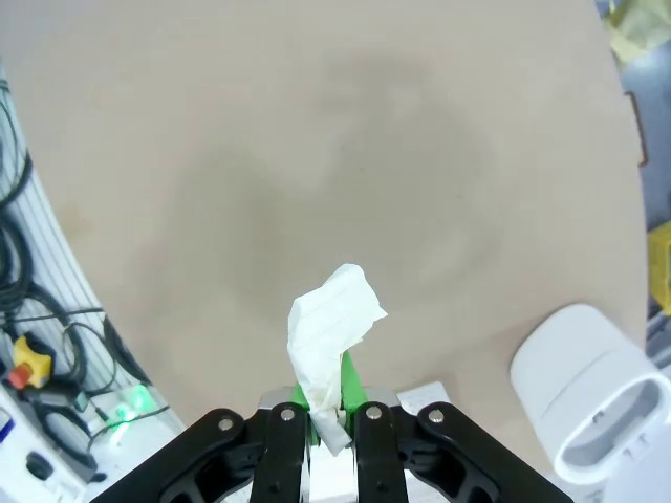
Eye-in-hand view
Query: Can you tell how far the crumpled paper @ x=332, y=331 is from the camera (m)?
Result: 0.117 m
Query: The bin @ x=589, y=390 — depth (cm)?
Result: 25.5 cm
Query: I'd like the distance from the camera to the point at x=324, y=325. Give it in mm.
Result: 116 mm
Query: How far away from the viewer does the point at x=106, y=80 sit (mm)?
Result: 284 mm
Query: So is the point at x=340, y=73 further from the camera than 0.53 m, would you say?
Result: no
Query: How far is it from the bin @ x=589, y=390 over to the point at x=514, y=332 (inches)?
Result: 4.6 in
